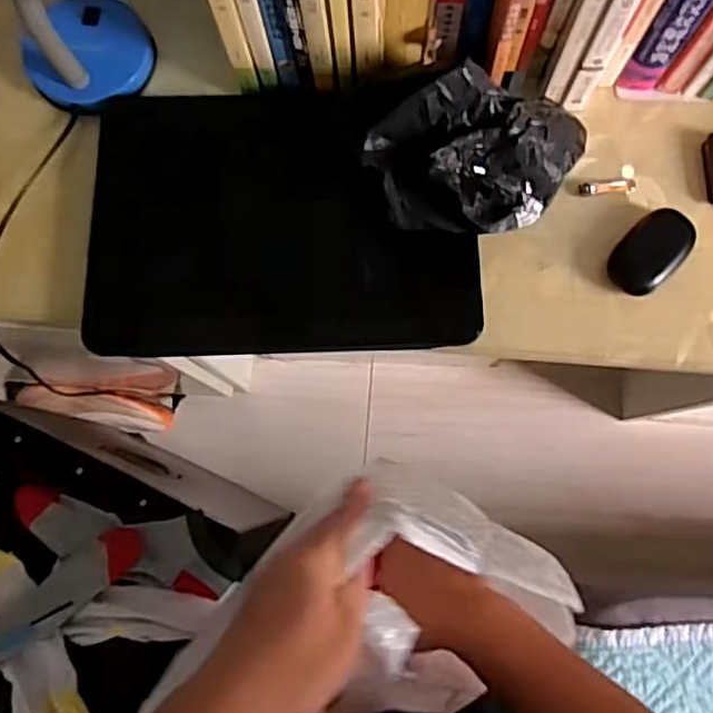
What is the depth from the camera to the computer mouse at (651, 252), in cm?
68.6
